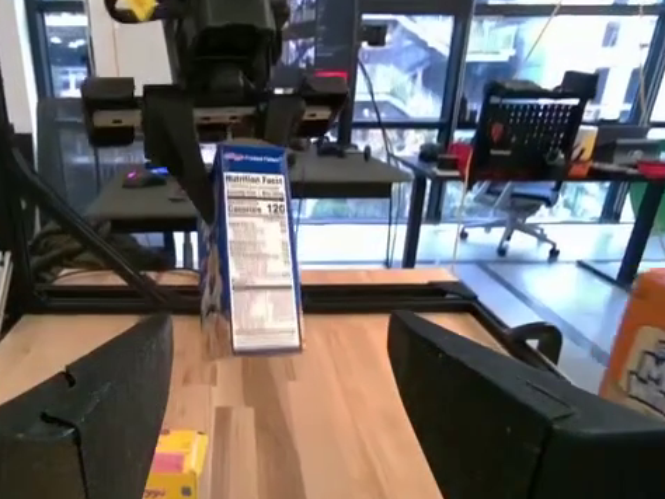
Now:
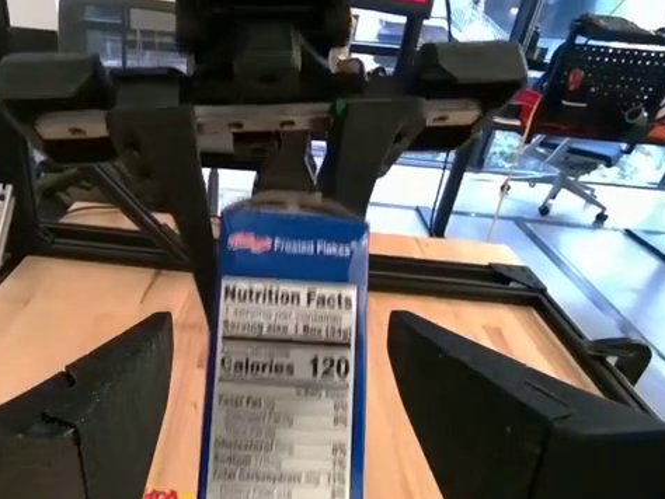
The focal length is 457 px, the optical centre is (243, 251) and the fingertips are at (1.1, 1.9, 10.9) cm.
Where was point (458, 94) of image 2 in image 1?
[321, 103]
